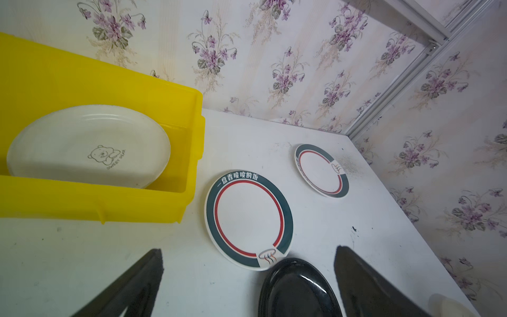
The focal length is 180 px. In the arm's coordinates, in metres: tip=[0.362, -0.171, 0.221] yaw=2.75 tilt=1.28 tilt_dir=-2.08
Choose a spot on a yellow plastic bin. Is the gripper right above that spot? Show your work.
Yellow plastic bin: at (51, 79)
Going straight down, the gripper lands at: (191, 312)
Offset right in the image: about -0.311 m
Offset up in the image: about 0.285 m
Image right, in the arm's axes = (cos(yaw), sin(yaw)) = (cos(2.75), sin(2.75)) = (-0.924, 0.382)
Image up, in the arm's axes = (-sin(yaw), cos(yaw)) = (-0.382, -0.924)
Move = offset right * image right + offset up * image up = -0.311 * (-0.924, 0.382) + 0.285 * (-0.382, -0.924) = (0.178, -0.382) m
Goal = tip + move = (0.362, -0.171) + (0.178, -0.382) = (0.540, -0.553) m
Distance to move = sqrt(0.178^2 + (-0.382)^2) = 0.421 m
Lined up (within 0.02 m)? 0.421 >= 0.02, so no
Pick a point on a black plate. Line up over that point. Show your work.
Black plate: at (296, 292)
Going straight down, the gripper lands at: (191, 312)
Offset right in the image: about 0.161 m
Offset up in the image: about 0.027 m
Image right, in the arm's axes = (cos(yaw), sin(yaw)) = (cos(2.75), sin(2.75)) = (-0.924, 0.382)
Image up, in the arm's axes = (-sin(yaw), cos(yaw)) = (-0.382, -0.924)
Move = offset right * image right + offset up * image up = 0.161 * (-0.924, 0.382) + 0.027 * (-0.382, -0.924) = (-0.159, 0.037) m
Goal = tip + move = (0.362, -0.171) + (-0.159, 0.037) = (0.203, -0.134) m
Distance to move = sqrt((-0.159)^2 + 0.037^2) = 0.163 m
Already lined up (within 0.02 m)? 0.163 >= 0.02, so no
